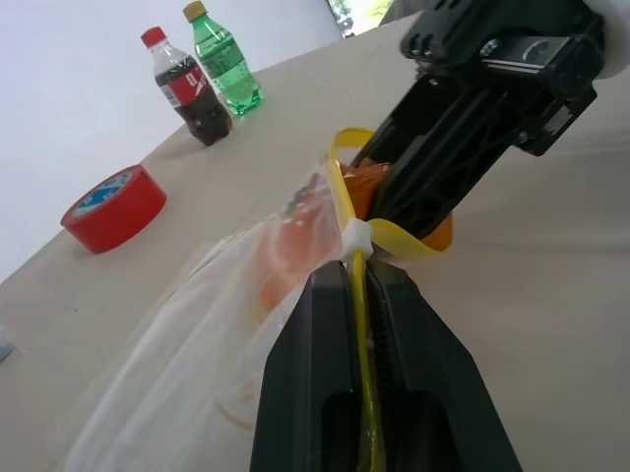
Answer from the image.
Q: Next: point [199, 282] or point [521, 78], which is closer to the camera? Answer in JSON.
A: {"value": "point [521, 78]"}
Q: Next: point [164, 401] or point [406, 337], which is closer to the camera? Answer in JSON.
A: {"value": "point [406, 337]"}
Q: Next: point [157, 368] or point [583, 22], which is closer to the camera? Answer in JSON.
A: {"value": "point [583, 22]"}
Q: Say the depth of point [349, 206]. [centimetres] Answer in JSON.
A: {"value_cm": 11.3}
